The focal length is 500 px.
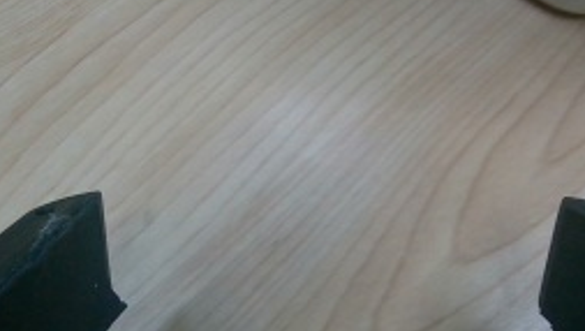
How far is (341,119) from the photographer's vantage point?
0.464 feet

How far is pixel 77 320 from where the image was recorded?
0.258 ft

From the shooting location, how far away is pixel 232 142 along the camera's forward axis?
0.451ft

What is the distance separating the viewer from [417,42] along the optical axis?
0.512ft

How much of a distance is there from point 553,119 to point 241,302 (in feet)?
0.323

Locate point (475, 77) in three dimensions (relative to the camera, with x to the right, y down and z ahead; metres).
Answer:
(0.053, -0.025, 0.149)

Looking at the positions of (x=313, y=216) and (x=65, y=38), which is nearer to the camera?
(x=313, y=216)

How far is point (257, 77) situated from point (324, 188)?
41 millimetres

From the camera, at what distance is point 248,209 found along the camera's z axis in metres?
0.127

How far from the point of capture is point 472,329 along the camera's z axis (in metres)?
0.111

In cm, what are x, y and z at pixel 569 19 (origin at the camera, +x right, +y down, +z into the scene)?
(8.6, -4.5, 16.1)

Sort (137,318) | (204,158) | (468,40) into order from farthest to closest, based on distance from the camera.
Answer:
(468,40) > (204,158) > (137,318)

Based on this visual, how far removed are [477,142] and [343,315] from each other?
61 mm

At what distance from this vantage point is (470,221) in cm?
12.5

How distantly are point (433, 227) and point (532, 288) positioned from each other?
0.026 m

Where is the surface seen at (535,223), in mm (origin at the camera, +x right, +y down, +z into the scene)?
(60, 14, 124)

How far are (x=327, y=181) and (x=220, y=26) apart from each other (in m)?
0.064

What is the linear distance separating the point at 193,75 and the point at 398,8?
0.225ft

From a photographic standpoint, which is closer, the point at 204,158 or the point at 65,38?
the point at 204,158

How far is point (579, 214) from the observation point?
0.256 feet

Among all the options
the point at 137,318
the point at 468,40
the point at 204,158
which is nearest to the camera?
the point at 137,318

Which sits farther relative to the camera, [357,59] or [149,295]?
[357,59]

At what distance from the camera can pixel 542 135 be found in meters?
0.138
